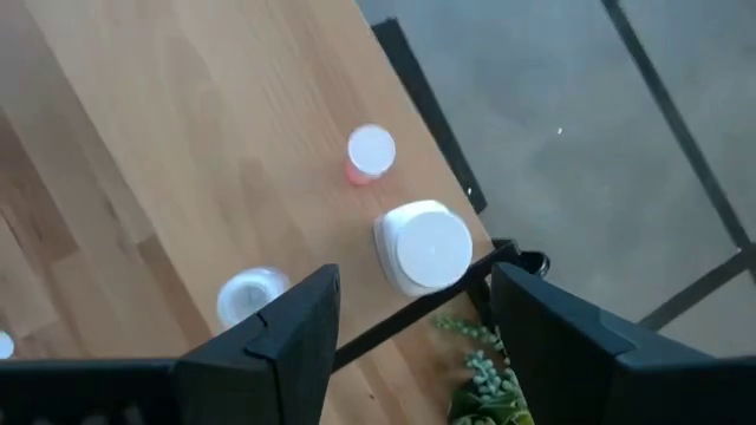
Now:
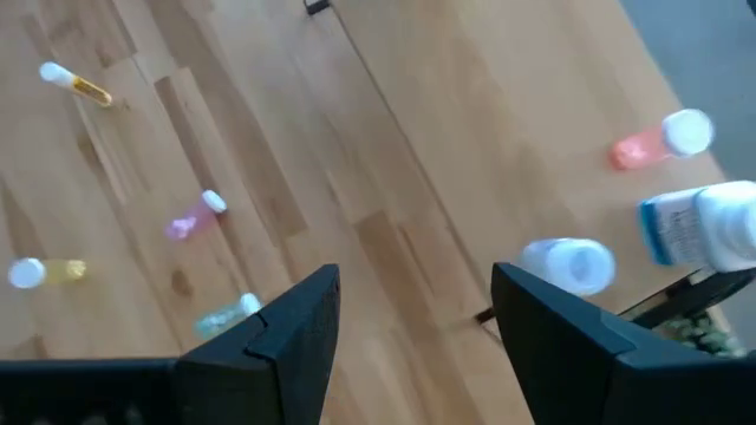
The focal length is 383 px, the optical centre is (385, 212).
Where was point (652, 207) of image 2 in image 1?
[381, 226]
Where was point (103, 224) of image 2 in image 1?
out of view
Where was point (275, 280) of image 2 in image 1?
[36, 317]
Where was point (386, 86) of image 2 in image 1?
[84, 94]
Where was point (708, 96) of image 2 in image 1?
[582, 102]
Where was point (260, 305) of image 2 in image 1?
[15, 342]
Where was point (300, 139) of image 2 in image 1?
[70, 149]
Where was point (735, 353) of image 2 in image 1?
hidden
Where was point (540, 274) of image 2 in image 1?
[222, 309]
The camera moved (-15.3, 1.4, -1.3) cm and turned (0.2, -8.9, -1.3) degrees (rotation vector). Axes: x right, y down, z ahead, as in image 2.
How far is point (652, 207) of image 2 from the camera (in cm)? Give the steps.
Match in image 1: (381, 226)
Lens distortion: small
With the camera's turn undone = (381, 226) rotated by (-0.2, 8.9, 1.3) degrees = (441, 228)
Shift in x = 441 - 652 = -211 px
Pixels from centre = 441 - 385 = 56 px
Depth = (focal length × move right - pixels from centre × move ahead) / shift = (383 × (-15.3) - 56 × (-1.3)) / (-211) = (-5859.9 - (-72.8)) / (-211) = -5787.1 / (-211) = 27.4 cm
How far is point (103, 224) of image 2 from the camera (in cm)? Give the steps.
Match in image 1: out of view, so can't triangulate
Estimated depth ≈ 41.7 cm
